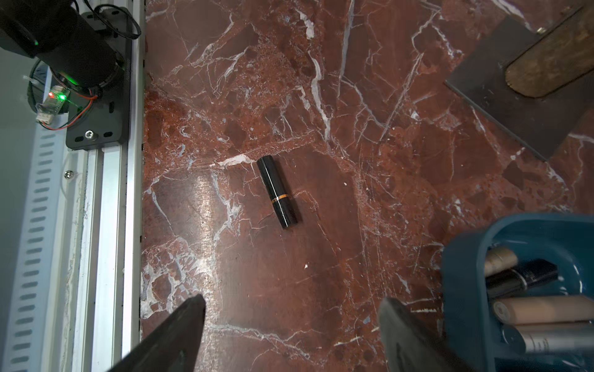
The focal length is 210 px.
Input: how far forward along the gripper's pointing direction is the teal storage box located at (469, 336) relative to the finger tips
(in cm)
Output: 3.8
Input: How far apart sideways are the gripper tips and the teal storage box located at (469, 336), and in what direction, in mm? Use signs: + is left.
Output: -142
